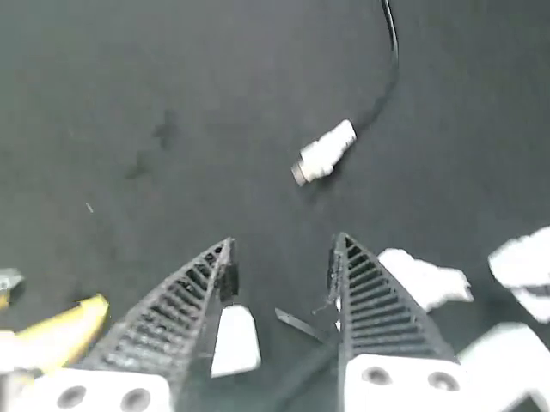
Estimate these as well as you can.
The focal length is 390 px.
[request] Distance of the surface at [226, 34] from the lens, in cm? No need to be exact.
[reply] 33 centimetres
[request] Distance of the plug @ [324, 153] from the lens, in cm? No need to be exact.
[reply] 27 centimetres
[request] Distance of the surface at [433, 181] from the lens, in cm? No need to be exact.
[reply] 26 centimetres
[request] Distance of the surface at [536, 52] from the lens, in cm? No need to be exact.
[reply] 28 centimetres
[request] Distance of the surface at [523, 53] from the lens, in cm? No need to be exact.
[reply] 28 centimetres
